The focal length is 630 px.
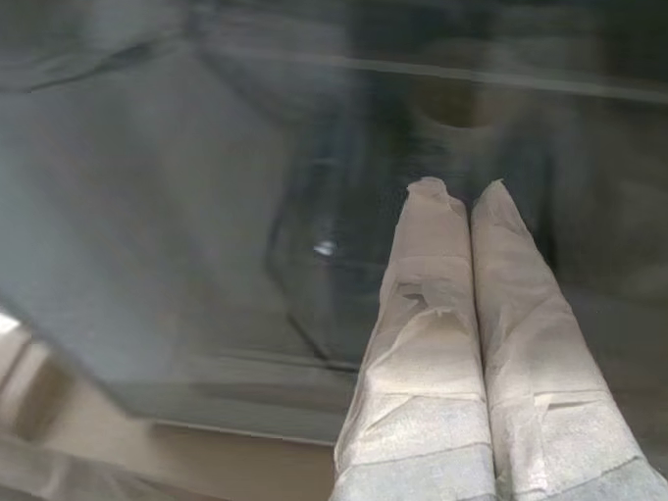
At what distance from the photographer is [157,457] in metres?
0.43

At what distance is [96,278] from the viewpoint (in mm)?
295

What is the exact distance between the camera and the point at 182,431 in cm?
43.4

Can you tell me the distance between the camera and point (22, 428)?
43.3 centimetres

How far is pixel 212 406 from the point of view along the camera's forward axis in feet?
1.28

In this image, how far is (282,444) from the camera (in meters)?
0.42
